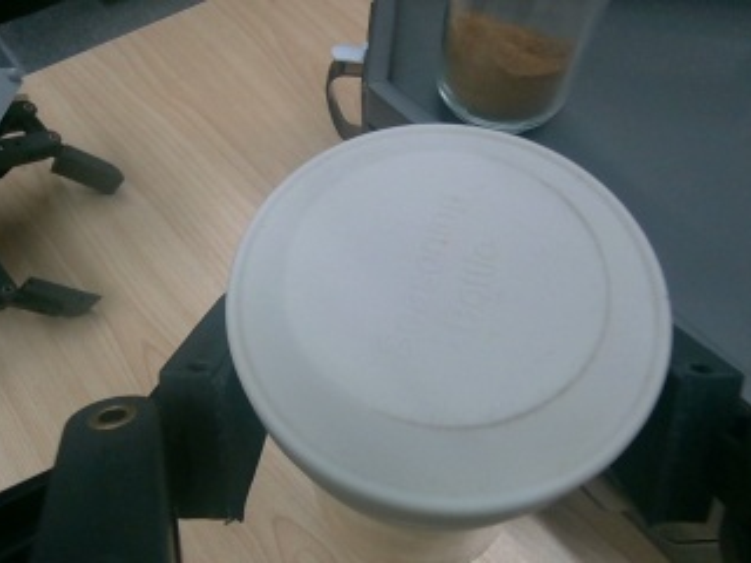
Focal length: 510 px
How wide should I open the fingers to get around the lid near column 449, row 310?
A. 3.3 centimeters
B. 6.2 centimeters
B
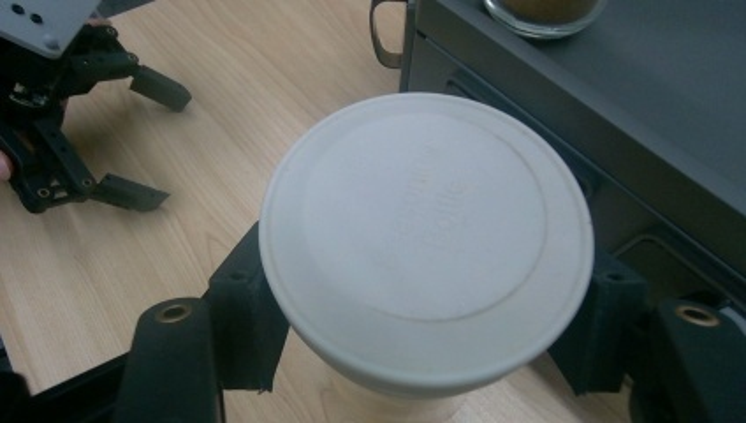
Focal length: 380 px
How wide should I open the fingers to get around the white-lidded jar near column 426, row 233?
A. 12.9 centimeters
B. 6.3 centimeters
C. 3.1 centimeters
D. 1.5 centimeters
B
